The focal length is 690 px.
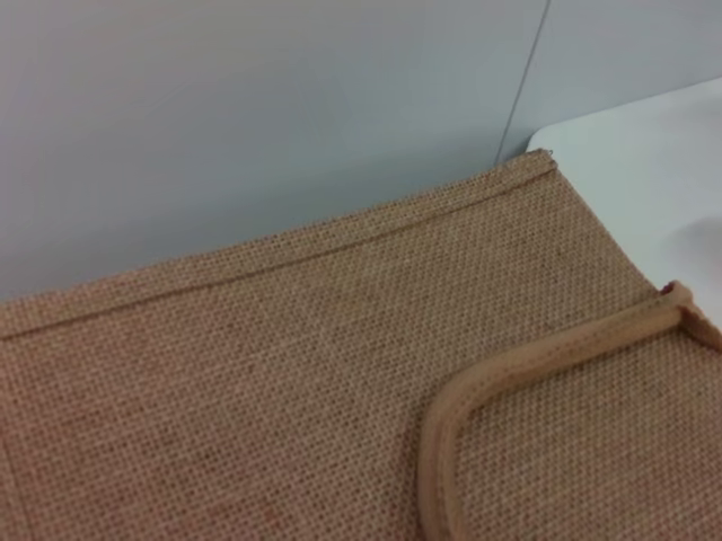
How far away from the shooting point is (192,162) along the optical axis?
0.295m

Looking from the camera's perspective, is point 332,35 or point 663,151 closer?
point 332,35

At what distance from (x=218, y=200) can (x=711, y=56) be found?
41.0cm

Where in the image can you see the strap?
(496, 378)

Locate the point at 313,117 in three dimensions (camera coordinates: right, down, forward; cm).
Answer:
(-1.9, -7.2, 31.8)

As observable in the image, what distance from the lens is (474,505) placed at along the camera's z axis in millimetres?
232

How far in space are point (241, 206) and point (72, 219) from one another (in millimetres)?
78

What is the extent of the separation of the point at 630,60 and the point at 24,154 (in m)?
0.374

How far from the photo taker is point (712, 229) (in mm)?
379

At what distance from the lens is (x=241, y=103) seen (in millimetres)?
291

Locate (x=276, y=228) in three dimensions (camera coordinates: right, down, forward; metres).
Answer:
(-0.039, -0.023, 0.351)

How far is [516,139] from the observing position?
0.425 metres

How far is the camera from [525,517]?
23.2cm

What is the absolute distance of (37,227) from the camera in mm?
271

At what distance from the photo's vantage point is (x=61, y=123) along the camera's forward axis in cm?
25.1

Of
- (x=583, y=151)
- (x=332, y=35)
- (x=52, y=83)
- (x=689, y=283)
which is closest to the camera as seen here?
(x=52, y=83)

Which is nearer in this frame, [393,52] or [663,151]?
[393,52]

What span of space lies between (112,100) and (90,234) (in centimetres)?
6.1
